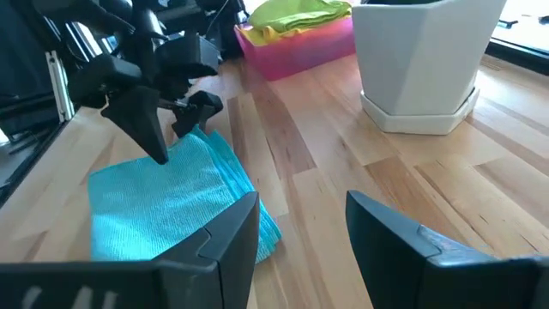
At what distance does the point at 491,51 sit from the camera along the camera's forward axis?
1.344ft

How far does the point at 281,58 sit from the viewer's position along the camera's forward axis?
478mm

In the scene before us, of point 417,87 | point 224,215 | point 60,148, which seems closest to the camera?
point 224,215

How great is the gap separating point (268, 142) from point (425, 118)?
0.183 m

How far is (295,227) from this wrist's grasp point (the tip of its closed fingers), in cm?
14.7

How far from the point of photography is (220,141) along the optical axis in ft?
1.100

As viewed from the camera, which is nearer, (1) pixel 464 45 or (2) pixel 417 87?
(1) pixel 464 45

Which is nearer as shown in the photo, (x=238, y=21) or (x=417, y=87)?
(x=417, y=87)

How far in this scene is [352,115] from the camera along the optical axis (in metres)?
0.366

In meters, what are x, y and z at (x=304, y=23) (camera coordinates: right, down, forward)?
(0.043, -0.222, 0.464)

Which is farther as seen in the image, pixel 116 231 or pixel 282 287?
pixel 116 231

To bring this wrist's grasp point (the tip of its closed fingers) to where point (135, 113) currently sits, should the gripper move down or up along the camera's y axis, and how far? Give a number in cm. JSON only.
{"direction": "up", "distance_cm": 5.9}

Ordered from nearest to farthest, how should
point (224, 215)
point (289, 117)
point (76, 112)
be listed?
point (224, 215), point (289, 117), point (76, 112)

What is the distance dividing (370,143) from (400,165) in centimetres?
4.6

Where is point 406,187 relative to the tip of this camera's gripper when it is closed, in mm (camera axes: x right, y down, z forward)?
(108, 11, 149)

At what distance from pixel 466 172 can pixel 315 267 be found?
168 mm

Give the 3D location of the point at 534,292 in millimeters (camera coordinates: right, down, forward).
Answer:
(34, 18, 36)

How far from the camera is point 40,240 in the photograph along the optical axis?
29.7 cm

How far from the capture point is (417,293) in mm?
61

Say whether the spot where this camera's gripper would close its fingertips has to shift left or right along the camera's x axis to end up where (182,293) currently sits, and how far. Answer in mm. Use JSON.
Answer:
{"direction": "left", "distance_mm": 25}

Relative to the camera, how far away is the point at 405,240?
6.7 cm

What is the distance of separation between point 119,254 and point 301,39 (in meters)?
0.403

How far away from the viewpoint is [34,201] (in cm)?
35.5

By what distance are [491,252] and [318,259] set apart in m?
0.124

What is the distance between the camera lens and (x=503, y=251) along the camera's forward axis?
19.8 centimetres

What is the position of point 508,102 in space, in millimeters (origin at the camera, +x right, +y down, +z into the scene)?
(267, -62, 321)

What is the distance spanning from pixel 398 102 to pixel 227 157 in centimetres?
19.6
